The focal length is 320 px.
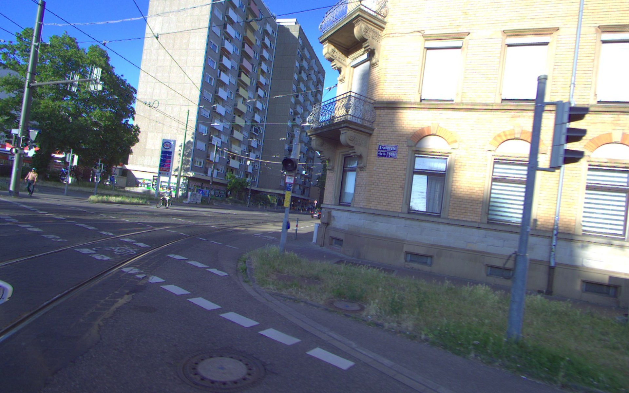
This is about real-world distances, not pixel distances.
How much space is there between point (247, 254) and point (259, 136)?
6877 cm

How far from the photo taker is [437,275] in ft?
32.3

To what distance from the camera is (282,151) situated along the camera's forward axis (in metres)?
75.5

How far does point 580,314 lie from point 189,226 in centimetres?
1432

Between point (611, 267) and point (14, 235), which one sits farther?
point (611, 267)

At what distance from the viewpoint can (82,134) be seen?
31.5m

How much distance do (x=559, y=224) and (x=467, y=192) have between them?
2.48 metres

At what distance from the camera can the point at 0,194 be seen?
19.9 metres

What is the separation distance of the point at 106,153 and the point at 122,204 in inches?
488

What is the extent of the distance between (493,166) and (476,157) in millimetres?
534

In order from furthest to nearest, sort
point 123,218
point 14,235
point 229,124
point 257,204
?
1. point 257,204
2. point 229,124
3. point 123,218
4. point 14,235

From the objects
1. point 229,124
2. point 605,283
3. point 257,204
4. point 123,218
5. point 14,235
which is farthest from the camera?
point 257,204

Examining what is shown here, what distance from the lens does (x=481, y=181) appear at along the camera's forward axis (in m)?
9.77

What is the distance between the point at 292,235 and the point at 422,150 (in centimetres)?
931

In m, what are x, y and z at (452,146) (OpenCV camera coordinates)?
(4.24, -1.75, 10.05)

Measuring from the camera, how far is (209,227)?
15866mm

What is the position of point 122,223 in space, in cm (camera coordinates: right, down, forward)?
(-763, 69, 1274)

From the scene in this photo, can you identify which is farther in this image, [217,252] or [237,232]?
[237,232]

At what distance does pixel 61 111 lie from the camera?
30.6m

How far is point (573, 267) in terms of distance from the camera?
29.2 feet

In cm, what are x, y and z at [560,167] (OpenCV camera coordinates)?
(308, -46, 407)

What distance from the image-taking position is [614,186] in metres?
8.90
